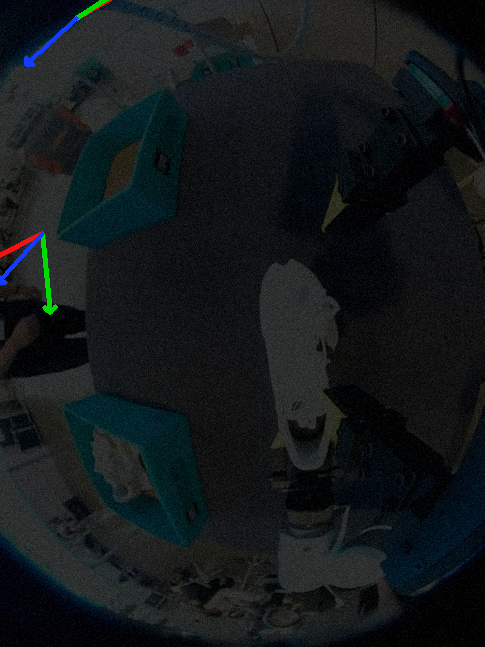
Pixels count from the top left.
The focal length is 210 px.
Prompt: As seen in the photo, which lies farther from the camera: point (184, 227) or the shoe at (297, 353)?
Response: point (184, 227)

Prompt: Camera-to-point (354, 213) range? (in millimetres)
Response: 84 millimetres

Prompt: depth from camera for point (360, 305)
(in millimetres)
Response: 305 millimetres

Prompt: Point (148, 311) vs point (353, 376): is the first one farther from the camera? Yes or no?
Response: yes

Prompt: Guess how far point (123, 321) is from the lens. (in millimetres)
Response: 428 millimetres

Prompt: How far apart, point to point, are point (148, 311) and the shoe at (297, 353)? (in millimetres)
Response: 317 millimetres

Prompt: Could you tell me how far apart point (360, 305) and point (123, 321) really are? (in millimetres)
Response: 481 millimetres

